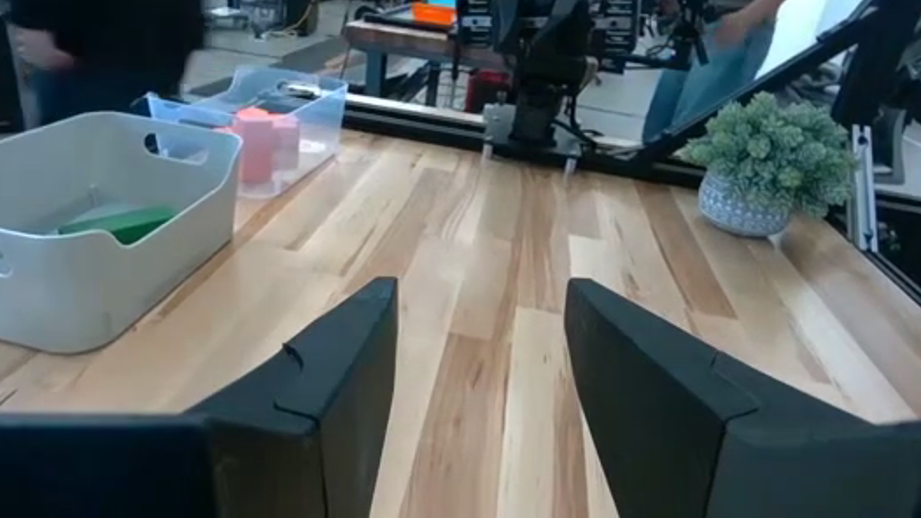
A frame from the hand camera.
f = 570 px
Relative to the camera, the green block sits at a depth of 405 millimetres.
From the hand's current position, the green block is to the left.
